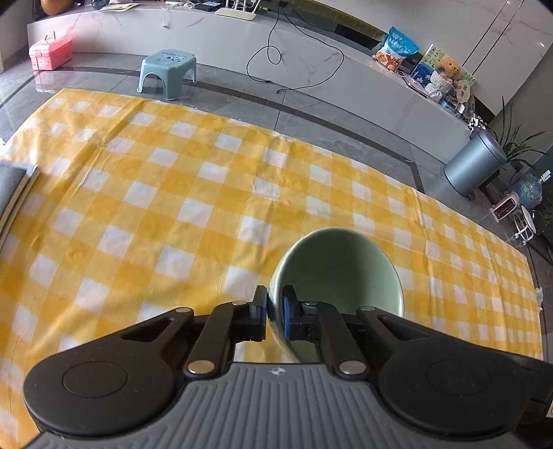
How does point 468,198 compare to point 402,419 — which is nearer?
point 402,419

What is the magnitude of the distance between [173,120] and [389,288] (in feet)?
1.03

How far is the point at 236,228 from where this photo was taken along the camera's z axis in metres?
0.25

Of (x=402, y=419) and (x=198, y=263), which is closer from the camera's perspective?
(x=402, y=419)

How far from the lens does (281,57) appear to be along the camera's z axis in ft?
3.45

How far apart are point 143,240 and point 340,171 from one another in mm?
261

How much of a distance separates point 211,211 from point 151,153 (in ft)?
0.35

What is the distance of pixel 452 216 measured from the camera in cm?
39.3

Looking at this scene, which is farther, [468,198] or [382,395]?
[468,198]

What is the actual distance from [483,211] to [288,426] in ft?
6.18

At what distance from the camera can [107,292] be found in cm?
17.9

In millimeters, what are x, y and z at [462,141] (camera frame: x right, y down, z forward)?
(1141, -557, 1219)

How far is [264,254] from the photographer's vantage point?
244 mm

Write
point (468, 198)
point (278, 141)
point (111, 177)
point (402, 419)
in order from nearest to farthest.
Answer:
point (402, 419), point (111, 177), point (278, 141), point (468, 198)

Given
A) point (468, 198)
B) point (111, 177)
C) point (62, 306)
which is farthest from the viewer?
point (468, 198)

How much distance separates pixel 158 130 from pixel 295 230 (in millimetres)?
210

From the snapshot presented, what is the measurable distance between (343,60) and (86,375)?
1352 mm

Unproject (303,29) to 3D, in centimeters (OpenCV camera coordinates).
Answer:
(13.6, -103.6, 102.3)

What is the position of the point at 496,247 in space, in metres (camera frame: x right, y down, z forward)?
(0.481, 0.035, 0.414)

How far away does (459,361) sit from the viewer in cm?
5.3

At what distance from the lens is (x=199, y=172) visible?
269 mm

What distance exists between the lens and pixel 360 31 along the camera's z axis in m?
1.07

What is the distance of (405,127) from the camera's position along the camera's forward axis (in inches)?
49.37
